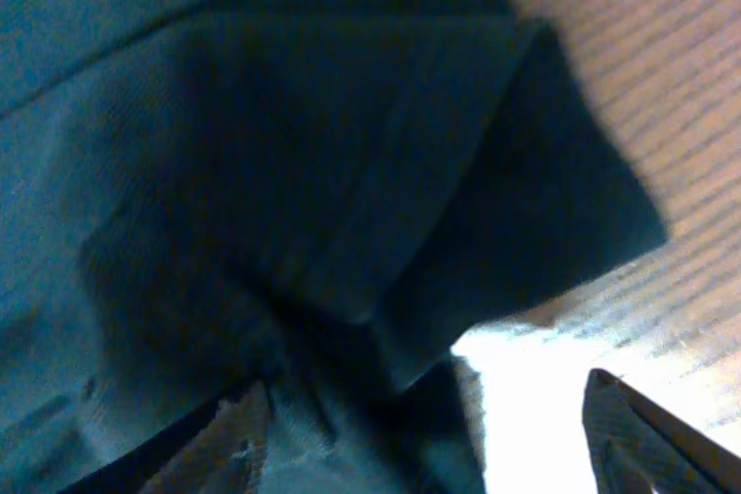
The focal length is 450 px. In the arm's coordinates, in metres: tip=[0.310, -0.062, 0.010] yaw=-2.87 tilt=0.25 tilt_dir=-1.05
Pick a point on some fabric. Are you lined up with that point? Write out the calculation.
Fabric: pixel (309, 180)
Spot straight below the gripper: (427, 365)
Offset right in the image ≈ -0.029 m
Offset up in the image ≈ 0.048 m
Image right, in the arm's axes = (cos(yaw), sin(yaw)) = (cos(-2.87), sin(-2.87)) = (-0.963, -0.268)
Image up, in the arm's axes = (-sin(yaw), cos(yaw)) = (0.268, -0.963)
Move = offset right * image right + offset up * image up = -0.029 * (-0.963, -0.268) + 0.048 * (0.268, -0.963) = (0.041, -0.038) m
New position = tip + move = (0.310, -0.062) + (0.041, -0.038) = (0.351, -0.100) m
Distance to move = sqrt(0.041^2 + (-0.038)^2) = 0.056 m
Lined up (within 0.02 m)? 0.056 >= 0.02, so no
